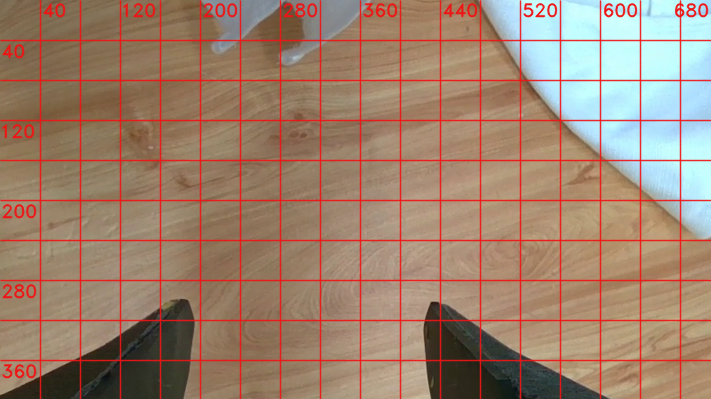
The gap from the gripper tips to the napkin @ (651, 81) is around 14.0 in.
